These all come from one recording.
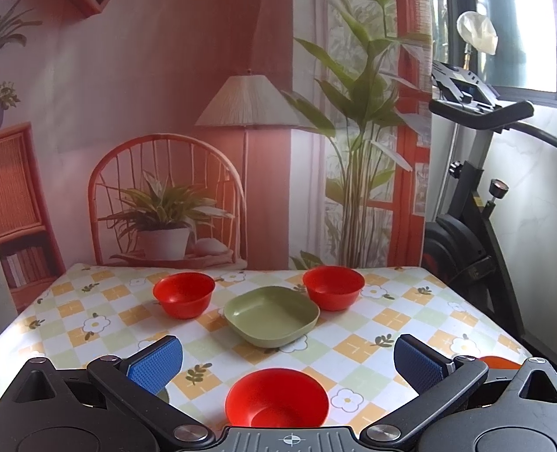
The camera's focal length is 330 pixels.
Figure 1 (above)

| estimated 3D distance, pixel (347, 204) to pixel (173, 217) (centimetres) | 46.0 |
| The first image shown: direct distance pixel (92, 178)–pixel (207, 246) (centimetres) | 36.3 |
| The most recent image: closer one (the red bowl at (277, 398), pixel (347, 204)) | red bowl at (277, 398) |
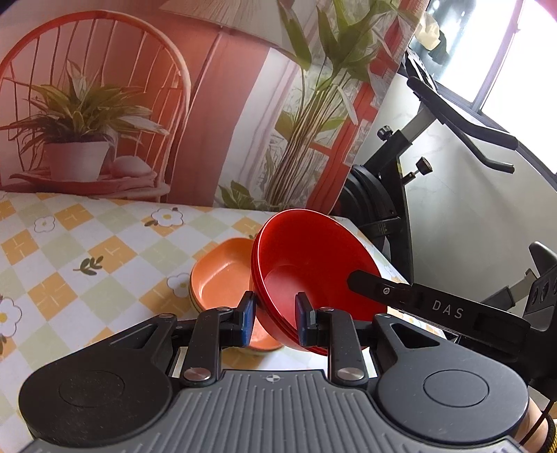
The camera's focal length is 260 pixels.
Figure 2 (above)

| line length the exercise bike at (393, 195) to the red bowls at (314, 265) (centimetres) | 68.0 |
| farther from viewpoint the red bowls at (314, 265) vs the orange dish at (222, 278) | orange dish |
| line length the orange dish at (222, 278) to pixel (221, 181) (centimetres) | 33.7 |
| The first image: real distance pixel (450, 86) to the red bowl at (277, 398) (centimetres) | 87.8 |
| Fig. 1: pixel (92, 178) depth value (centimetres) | 73.1 |
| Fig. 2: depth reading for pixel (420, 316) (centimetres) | 13.8 |
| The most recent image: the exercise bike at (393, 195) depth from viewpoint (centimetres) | 77.9 |
